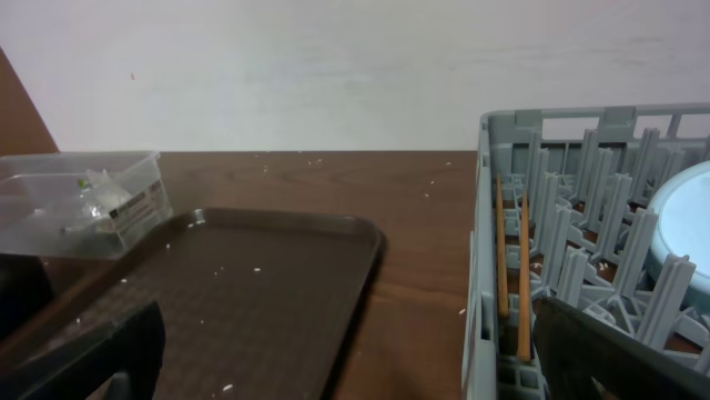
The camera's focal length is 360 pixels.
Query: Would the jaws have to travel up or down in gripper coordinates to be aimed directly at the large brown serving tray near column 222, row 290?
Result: down
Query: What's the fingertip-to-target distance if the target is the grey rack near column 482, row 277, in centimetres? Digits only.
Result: 13.3
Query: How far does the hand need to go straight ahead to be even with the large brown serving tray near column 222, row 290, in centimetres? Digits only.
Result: 22.7
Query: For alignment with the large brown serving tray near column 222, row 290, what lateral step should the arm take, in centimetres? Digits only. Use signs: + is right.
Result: -13.6
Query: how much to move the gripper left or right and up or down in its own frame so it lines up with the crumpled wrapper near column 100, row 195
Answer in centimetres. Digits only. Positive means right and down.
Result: -29.1, 9.5
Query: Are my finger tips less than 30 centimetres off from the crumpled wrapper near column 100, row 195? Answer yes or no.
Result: No
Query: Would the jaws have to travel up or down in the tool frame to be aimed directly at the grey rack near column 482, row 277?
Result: down
